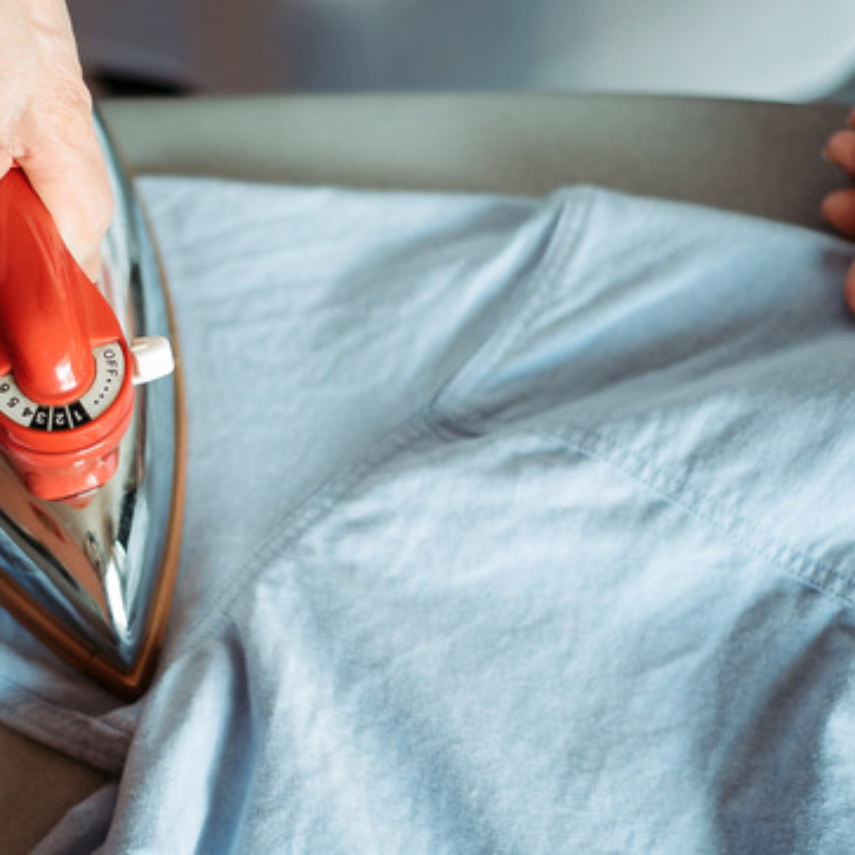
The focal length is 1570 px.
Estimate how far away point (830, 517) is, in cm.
42.0
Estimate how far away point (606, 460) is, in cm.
43.7
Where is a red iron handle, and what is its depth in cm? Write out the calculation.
Location: (34, 295)
Edge pixels: (3, 177), (64, 401)
Apparent size = √((64 − 3)² + (401 − 177)²) = 232 px
Actual size ≈ 5.8 cm
Depth = focal length × actual size ÷ apparent size = 1570 × 5.8 ÷ 232 = 39.2 cm
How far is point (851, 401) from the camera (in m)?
0.425
